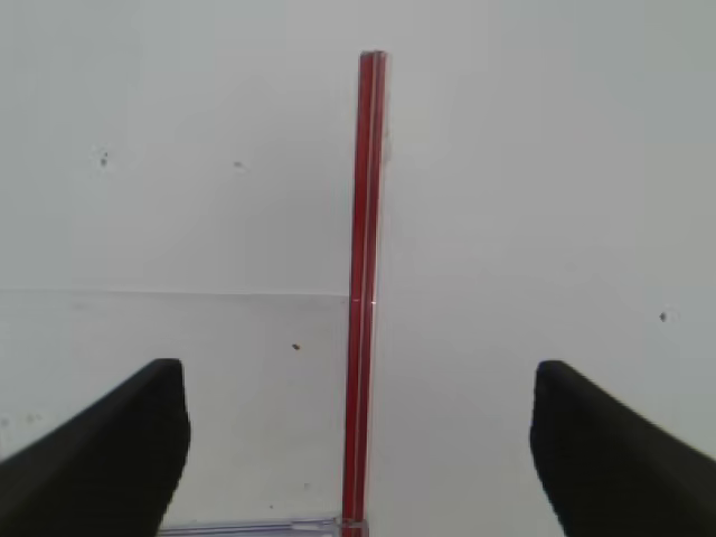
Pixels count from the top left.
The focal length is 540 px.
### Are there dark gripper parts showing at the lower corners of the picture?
Yes, a dark part shows in each lower corner.

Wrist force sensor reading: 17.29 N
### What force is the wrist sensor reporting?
The wrist sensor is reporting 17.29 N.

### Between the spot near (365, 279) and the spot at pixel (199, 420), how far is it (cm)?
9.7

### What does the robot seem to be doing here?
Unclear, perhaps approaching a pale surface

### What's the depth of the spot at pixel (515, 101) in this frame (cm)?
22.4

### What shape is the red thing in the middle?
Long, thin and straight

